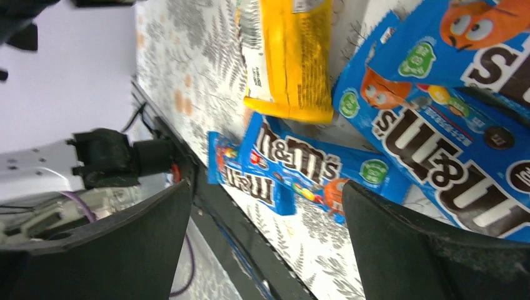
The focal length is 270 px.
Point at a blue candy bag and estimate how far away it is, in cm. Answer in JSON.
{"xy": [227, 174], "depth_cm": 29.3}
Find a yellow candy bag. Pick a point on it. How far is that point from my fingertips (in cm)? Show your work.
Where the fingertips would meet: pixel (266, 186), depth ≈ 14.9 cm
Yellow candy bag: pixel (285, 25), depth ≈ 13.9 cm
Ahead = object depth − fingertip depth = 13.9 − 14.9 = -1.0 cm
Right of the fingertips ≈ 1.0 cm
Down from the fingertips ≈ -8.5 cm
Total distance = √(ahead² + right² + down²) = √((-1.0)² + 1.0² + (-8.5)²) = 8.6 cm
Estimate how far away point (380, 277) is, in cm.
9.9
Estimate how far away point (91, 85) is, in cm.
63.2
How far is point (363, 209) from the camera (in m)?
0.116
